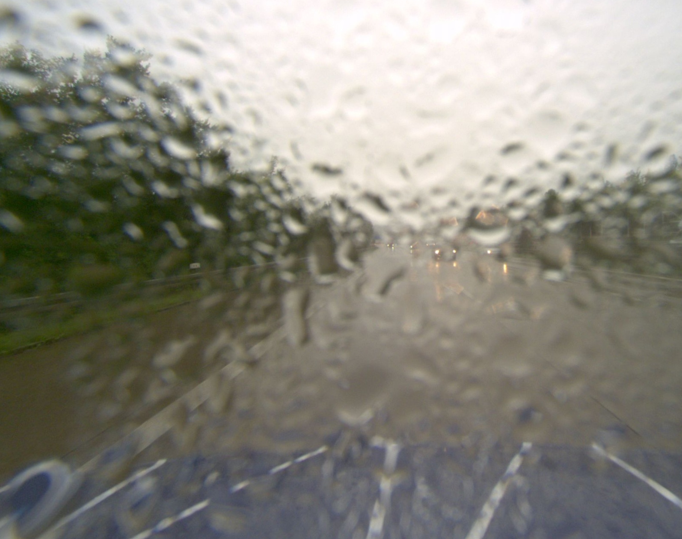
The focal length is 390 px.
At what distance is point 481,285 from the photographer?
42.6 feet

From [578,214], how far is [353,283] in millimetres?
73037

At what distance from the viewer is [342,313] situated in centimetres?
941

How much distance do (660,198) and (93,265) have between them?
64.5m

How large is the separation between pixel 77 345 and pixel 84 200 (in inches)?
349

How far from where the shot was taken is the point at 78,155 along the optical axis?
554 inches

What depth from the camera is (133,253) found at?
55.0 ft

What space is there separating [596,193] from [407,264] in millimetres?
64555

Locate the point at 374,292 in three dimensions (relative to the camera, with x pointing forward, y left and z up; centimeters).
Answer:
(1283, -118, -74)

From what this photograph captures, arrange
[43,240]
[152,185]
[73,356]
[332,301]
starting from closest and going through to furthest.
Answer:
[73,356] < [332,301] < [43,240] < [152,185]

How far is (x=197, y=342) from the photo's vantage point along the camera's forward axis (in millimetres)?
7361

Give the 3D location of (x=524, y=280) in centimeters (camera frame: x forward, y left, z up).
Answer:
(1424, -716, -43)

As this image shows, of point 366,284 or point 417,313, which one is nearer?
point 417,313

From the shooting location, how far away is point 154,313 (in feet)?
33.4

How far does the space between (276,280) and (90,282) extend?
6.68 metres

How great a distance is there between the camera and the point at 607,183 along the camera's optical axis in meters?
63.4

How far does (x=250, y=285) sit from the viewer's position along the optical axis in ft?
51.9

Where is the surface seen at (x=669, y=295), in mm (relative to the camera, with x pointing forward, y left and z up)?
(9082, -8605, -701)

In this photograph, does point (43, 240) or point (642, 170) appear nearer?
point (43, 240)

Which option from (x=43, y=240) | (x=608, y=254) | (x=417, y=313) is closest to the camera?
(x=417, y=313)

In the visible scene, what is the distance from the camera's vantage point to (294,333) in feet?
24.9

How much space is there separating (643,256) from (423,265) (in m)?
12.7

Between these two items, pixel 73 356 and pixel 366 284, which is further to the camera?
pixel 366 284
